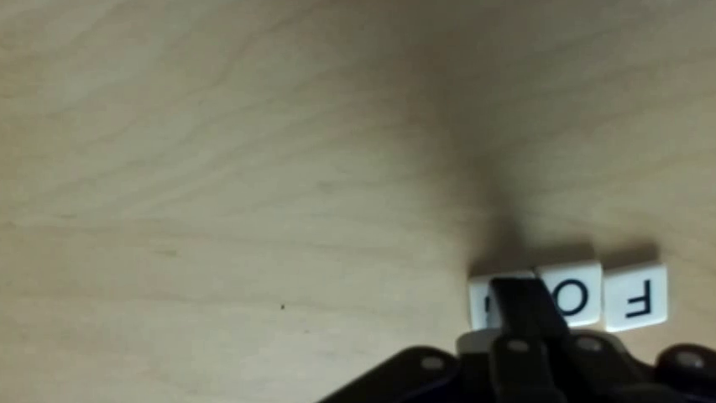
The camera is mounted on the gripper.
Operator: Please report the distance between the lens and the spot at pixel [676, 274]. Tell me briefly.
Robot: 170 millimeters.
Operator: Say the depth of the spot at pixel [670, 133]. Tell me briefly.
Robot: About 158 millimeters from the camera.
Operator: Would you say the spot at pixel [199, 38] is behind the spot at pixel [224, 358], depth-wise, from the camera's view? Answer yes or no.
Robot: no
